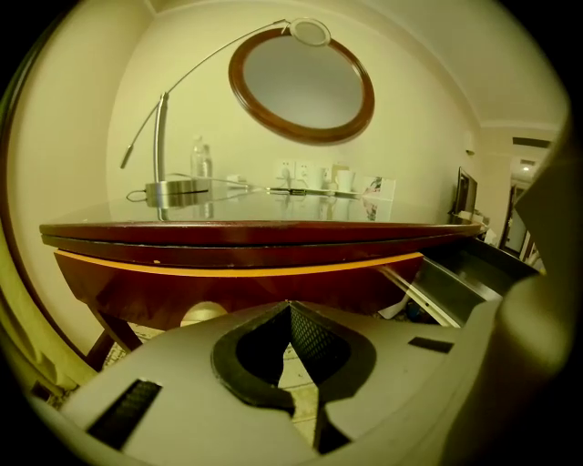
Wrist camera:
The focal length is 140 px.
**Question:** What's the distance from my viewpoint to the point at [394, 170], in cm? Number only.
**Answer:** 71.7

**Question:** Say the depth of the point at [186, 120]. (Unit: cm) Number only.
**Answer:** 44.8

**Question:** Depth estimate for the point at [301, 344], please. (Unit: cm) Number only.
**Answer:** 8.5

